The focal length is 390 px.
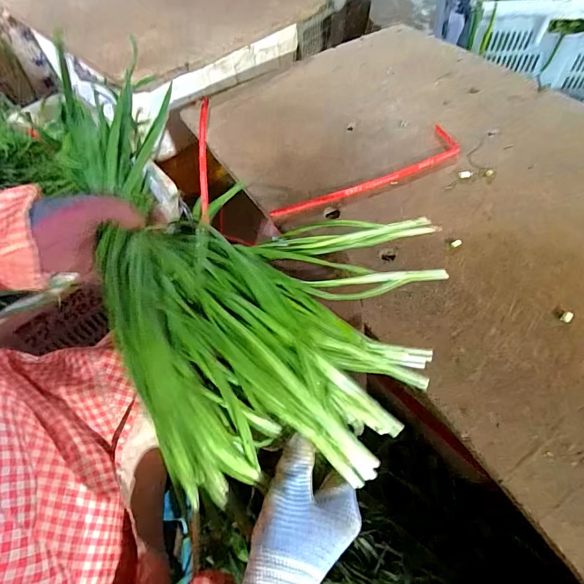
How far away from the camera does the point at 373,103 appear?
0.658 meters

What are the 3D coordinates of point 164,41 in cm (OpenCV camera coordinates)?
(-22.5, -44.2, 67.8)

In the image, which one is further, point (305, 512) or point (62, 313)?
point (62, 313)

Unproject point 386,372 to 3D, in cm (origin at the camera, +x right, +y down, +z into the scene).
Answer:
(8.1, 6.8, 33.3)

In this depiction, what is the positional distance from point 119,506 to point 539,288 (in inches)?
18.47

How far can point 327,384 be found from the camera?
0.306 meters

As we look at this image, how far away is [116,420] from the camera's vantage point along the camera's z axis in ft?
1.131

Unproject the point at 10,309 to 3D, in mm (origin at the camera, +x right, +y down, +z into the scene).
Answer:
(-356, 22, 482)

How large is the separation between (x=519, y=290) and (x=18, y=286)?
0.516 m

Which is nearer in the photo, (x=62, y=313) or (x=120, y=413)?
(x=120, y=413)

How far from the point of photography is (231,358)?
0.301m

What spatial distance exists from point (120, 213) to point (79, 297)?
26.6 cm

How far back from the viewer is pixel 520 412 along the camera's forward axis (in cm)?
37.0

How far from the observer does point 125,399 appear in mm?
343

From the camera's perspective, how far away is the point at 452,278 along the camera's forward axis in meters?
0.447

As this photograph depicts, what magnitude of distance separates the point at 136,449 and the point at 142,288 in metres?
0.144

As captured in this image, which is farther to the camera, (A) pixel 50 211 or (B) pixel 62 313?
(B) pixel 62 313

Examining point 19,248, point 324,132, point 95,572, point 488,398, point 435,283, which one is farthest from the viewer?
point 324,132

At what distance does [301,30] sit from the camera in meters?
1.204

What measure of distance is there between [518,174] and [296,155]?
312 millimetres

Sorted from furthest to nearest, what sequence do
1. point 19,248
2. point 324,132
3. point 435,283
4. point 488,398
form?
point 324,132 > point 435,283 > point 488,398 > point 19,248

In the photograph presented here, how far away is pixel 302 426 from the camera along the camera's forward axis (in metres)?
0.294

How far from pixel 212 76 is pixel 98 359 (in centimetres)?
76.7
